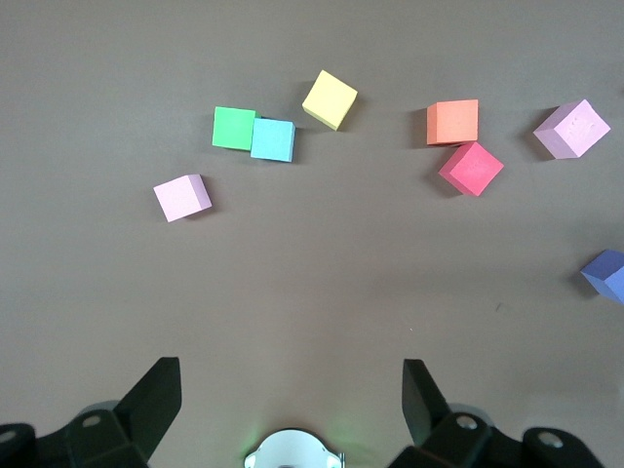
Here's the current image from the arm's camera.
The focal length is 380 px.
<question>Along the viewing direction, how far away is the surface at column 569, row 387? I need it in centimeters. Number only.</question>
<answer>70.7</answer>
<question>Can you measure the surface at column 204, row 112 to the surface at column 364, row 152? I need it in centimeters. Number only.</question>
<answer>27.9</answer>
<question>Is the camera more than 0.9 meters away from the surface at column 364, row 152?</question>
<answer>Nope.</answer>
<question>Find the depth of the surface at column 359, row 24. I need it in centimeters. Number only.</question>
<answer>60.5</answer>
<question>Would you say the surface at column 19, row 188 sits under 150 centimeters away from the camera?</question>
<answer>Yep.</answer>
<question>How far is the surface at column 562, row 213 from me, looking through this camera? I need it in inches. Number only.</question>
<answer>25.6</answer>
